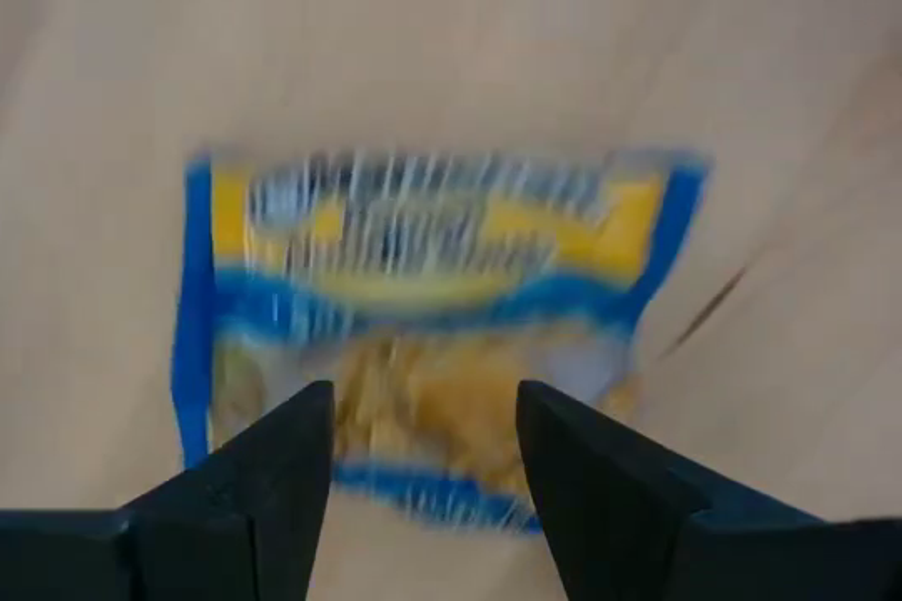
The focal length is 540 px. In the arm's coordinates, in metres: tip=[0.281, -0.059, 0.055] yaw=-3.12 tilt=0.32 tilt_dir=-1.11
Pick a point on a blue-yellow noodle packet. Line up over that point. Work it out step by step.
Blue-yellow noodle packet: at (423, 277)
Going straight down, the gripper lands at: (434, 355)
Offset right in the image ≈ -0.003 m
Offset up in the image ≈ 0.024 m
Image right, in the arm's axes = (cos(yaw), sin(yaw)) = (cos(-3.12), sin(-3.12)) = (-1.000, -0.022)
Image up, in the arm's axes = (-sin(yaw), cos(yaw)) = (0.022, -1.000)
Move = offset right * image right + offset up * image up = -0.003 * (-1.000, -0.022) + 0.024 * (0.022, -1.000) = (0.004, -0.024) m
Target = tip + move = (0.281, -0.059) + (0.004, -0.024) = (0.285, -0.083) m
Length of the move = sqrt(0.004^2 + (-0.024)^2) = 0.024 m
Already lined up (within 0.02 m)? 0.024 >= 0.02, so no
